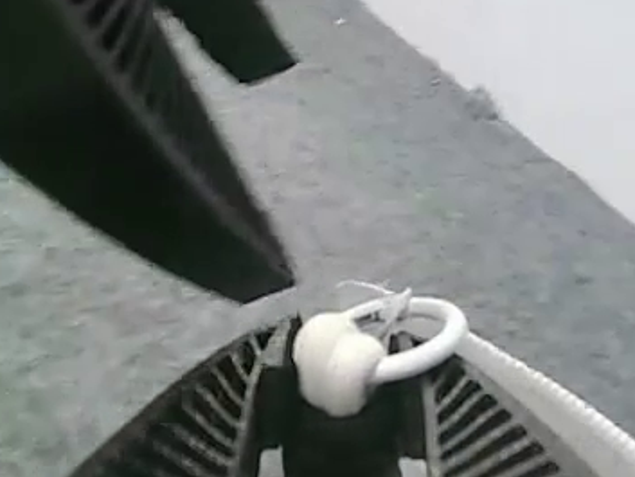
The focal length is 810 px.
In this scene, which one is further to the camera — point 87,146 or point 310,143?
point 310,143

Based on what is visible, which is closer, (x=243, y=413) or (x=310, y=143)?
(x=243, y=413)

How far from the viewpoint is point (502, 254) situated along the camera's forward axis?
49.2 centimetres

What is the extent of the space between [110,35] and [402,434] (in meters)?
0.067

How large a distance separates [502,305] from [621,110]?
8.24 inches

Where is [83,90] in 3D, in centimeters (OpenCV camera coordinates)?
(-2.6, -1.7, 9.5)

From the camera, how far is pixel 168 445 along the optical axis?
0.325 ft

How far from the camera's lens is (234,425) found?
106mm

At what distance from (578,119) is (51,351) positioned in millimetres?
414

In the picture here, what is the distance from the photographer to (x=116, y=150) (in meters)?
0.102

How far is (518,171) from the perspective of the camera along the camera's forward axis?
0.578 metres

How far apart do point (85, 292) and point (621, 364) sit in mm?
279

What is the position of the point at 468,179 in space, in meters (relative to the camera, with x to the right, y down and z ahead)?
(0.105, -0.041, 0.554)

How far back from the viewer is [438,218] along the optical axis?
50.7 centimetres

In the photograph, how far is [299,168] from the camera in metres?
0.515

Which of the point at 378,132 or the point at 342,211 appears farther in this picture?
the point at 378,132

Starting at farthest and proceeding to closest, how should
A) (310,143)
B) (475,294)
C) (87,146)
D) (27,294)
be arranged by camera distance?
(310,143), (475,294), (27,294), (87,146)

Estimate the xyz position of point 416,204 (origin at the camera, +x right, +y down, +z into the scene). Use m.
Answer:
(0.063, -0.022, 0.514)

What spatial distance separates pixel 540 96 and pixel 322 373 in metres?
0.553

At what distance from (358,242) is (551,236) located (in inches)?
5.47

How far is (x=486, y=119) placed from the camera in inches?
24.96

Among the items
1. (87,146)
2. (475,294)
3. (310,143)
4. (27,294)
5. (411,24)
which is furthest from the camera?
(411,24)

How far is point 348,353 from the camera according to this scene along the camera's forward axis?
0.116m
